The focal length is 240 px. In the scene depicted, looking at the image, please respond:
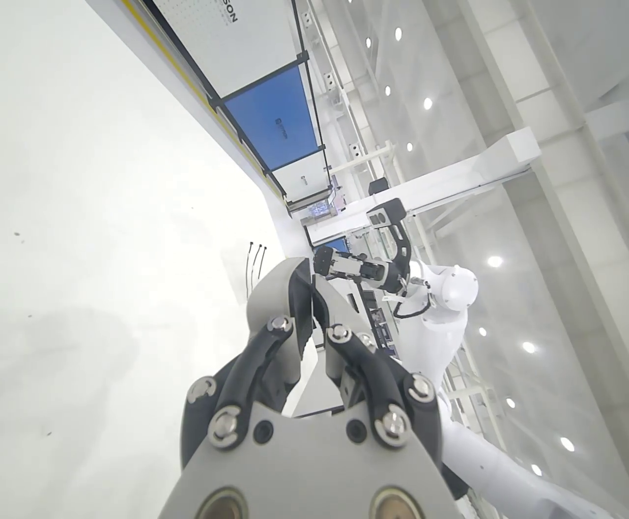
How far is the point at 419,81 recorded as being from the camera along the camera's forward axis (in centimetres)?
356.9

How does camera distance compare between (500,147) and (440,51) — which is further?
(440,51)

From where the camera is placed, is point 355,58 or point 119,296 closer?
point 119,296

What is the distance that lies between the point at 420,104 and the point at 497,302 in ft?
11.683

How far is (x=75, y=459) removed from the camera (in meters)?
0.117

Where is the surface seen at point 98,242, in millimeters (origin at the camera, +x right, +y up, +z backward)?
(-169, 25, -175)

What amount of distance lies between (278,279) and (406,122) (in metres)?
5.380

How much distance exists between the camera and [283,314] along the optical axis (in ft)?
0.329

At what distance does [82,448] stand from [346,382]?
0.536ft

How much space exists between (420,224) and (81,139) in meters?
5.536

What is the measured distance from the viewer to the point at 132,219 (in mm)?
213

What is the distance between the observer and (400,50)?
12.164 ft

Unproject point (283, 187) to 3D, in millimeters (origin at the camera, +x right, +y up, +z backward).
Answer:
(-444, 1445, -3776)

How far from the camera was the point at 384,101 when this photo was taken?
453.0 centimetres

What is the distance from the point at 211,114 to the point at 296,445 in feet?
8.193

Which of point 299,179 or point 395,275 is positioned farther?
point 299,179

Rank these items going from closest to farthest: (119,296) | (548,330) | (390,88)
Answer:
(119,296) → (548,330) → (390,88)

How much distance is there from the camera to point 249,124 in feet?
7.643

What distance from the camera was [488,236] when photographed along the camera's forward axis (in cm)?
344.4

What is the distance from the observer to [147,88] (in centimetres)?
29.3

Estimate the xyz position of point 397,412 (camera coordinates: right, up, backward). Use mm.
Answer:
(25, -39, -62)

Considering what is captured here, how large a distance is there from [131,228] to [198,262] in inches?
3.58

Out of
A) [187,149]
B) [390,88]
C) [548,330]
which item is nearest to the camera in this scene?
[187,149]
